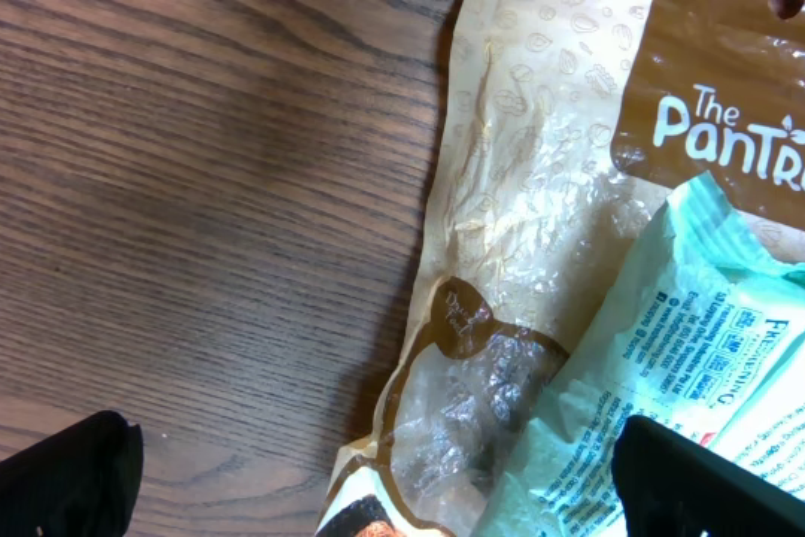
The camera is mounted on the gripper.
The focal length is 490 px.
(1) In the wrist camera image, what side-to-side and up-down translation aligns the tool tip with the mint-green packet @ (717,315)? Round it.
Solution: Go 0.07 m to the right and 0.02 m up.
